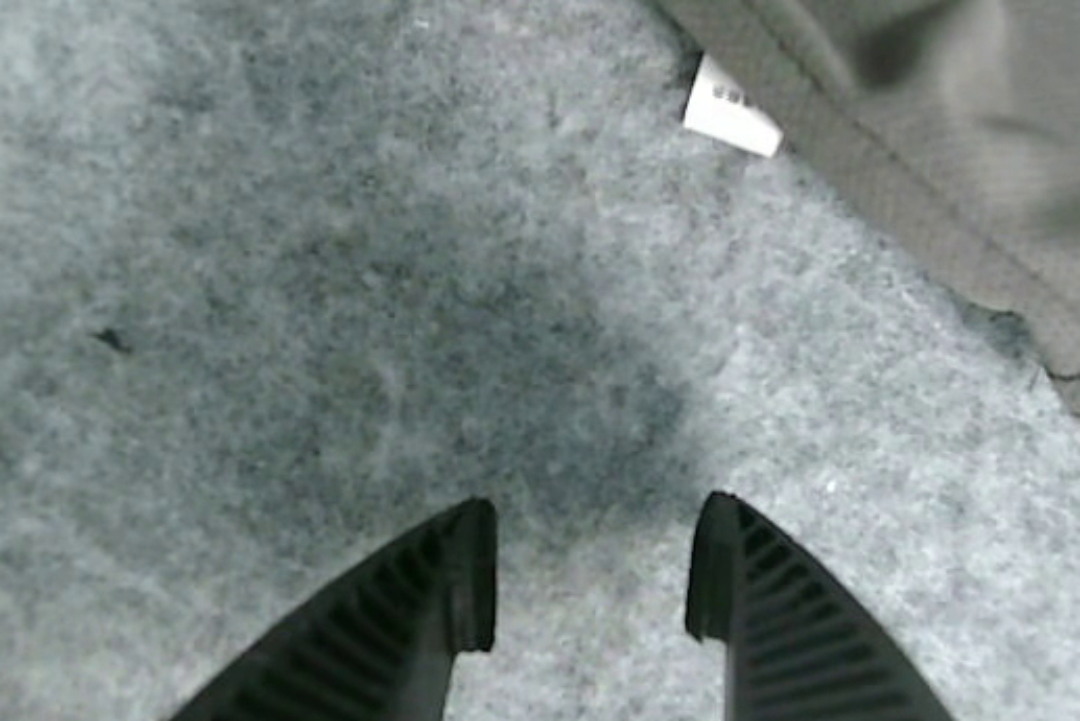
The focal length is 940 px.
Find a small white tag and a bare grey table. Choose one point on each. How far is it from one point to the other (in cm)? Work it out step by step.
Small white tag: at (732, 105), depth ≈ 13.6 cm
Bare grey table: at (243, 268), depth ≈ 13.0 cm
Gap across the image ≈ 7.2 cm
Depth gap = 13.6 − 13.0 = 0.6 cm
Distance = √(gap across the image² + depth gap²) = √(7.2² + 0.6²) = 7.2 cm
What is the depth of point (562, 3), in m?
0.137
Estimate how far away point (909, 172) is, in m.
0.132
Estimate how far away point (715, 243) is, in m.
0.136
